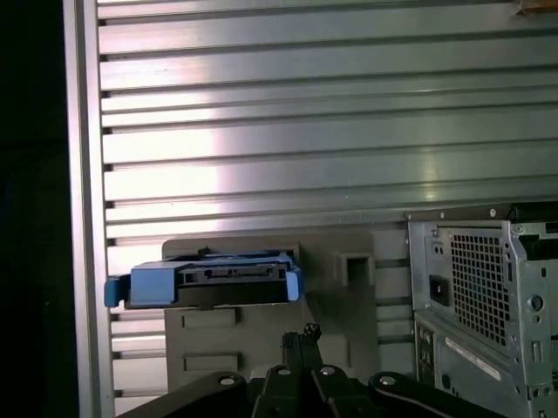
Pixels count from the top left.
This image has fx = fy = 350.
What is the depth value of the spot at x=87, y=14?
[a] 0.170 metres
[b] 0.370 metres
b
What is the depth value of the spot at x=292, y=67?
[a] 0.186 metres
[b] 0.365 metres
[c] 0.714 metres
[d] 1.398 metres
b
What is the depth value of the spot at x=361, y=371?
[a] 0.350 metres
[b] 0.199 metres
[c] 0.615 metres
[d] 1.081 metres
a
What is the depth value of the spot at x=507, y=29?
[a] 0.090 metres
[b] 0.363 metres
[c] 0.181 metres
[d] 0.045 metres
b
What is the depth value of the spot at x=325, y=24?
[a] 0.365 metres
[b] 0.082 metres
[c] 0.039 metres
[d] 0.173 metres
a
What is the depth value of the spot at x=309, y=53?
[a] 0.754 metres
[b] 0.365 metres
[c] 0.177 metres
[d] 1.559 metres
b
